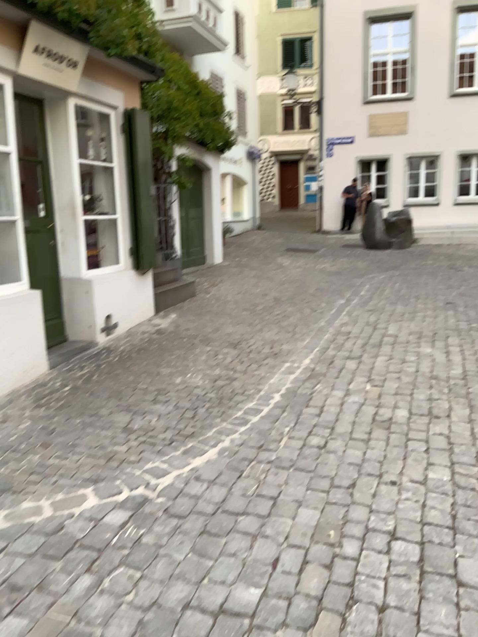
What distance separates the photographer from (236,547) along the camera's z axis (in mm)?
2262

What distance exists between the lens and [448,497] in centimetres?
258

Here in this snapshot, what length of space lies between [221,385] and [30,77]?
9.45 ft

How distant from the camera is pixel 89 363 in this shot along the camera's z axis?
470 cm

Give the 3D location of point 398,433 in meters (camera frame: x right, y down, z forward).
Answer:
(0.98, 0.72, 3.31)

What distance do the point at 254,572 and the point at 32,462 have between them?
1520 millimetres

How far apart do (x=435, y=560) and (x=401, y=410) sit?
1.59 m

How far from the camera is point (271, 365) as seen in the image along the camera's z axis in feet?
15.5

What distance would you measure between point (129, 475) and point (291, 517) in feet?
3.00

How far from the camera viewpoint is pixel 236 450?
10.2 feet

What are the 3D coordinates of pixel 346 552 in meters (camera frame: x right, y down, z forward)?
(0.44, 0.97, 2.20)

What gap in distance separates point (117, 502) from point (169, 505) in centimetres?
26

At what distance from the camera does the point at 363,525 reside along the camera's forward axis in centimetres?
238

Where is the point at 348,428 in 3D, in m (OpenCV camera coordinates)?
(0.69, 0.71, 3.40)

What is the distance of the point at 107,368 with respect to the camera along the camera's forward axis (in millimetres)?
4586

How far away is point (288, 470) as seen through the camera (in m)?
2.88

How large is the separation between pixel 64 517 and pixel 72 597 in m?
0.53

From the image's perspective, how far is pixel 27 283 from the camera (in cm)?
461
